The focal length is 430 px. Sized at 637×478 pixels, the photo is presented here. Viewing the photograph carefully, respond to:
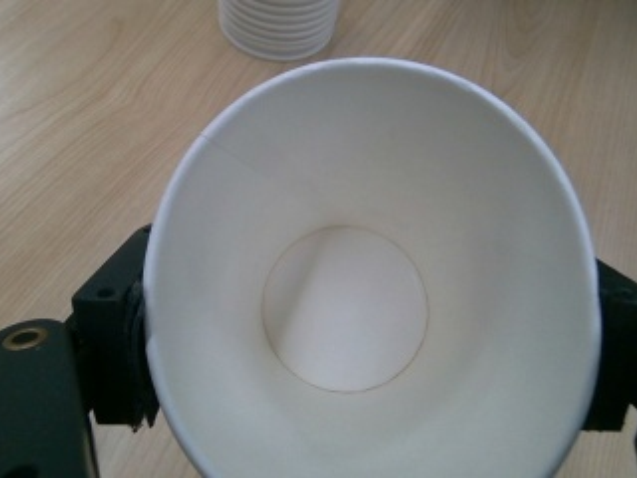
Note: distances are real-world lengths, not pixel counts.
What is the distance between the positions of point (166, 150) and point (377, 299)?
14.8cm

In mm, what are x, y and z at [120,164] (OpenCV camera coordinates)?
(-98, -37, 208)

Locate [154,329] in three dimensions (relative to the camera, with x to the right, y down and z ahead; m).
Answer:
(-0.028, 0.015, 0.071)

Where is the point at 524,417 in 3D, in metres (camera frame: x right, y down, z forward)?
(0.034, 0.029, 0.072)

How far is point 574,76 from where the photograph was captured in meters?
0.292

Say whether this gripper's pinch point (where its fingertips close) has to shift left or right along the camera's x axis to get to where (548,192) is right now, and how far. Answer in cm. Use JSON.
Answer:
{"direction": "right", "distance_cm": 3.7}

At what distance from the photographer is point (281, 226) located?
11.0 cm

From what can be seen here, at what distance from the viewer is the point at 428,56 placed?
0.279 meters

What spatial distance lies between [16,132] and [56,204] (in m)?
0.049

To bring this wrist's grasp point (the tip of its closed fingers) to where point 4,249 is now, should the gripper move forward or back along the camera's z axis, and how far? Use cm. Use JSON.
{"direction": "forward", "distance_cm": 6.8}

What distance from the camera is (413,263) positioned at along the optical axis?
11.8 cm

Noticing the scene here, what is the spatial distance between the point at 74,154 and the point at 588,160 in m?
0.283

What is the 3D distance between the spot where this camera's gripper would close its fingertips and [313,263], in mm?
14

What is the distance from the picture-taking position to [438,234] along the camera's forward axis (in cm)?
10.2

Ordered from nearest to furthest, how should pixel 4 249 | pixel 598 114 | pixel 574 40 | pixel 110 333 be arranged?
pixel 110 333 < pixel 4 249 < pixel 598 114 < pixel 574 40

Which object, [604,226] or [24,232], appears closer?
[24,232]

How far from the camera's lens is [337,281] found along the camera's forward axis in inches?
4.83

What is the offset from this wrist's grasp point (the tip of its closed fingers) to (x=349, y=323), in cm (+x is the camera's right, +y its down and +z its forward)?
(0.5, 2.1, 0.7)

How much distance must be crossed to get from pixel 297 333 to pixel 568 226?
70mm

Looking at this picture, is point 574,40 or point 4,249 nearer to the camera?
point 4,249

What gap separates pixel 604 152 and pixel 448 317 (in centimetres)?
22.6

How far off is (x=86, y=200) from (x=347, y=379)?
15.4 cm

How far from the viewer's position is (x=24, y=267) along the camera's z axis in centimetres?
17.8

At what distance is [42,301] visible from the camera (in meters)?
0.173

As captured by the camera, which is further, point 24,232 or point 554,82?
point 554,82

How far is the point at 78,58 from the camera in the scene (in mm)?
234

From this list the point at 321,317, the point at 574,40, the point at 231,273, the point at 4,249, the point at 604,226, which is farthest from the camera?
the point at 574,40
